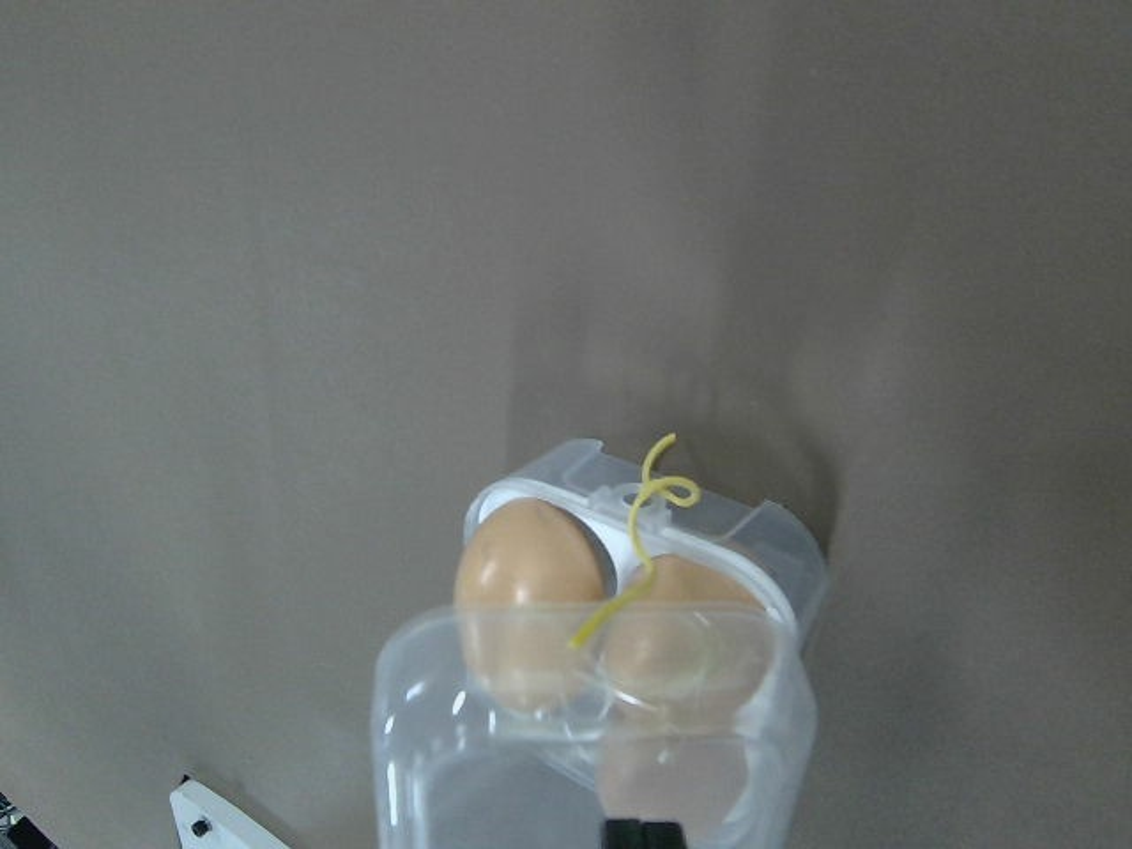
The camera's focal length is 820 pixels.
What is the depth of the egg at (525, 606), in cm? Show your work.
True size ≈ 5.5 cm
Endpoints: (502, 705), (550, 504)
Size in pixels = √((550 - 502)² + (705 - 504)²) = 207 px
Distance from the camera = focal length · true size / size in pixels = 820 · 5.5 / 207 = 21.8 cm
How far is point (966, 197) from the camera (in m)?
0.176
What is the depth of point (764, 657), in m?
0.197
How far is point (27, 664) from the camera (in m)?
0.680
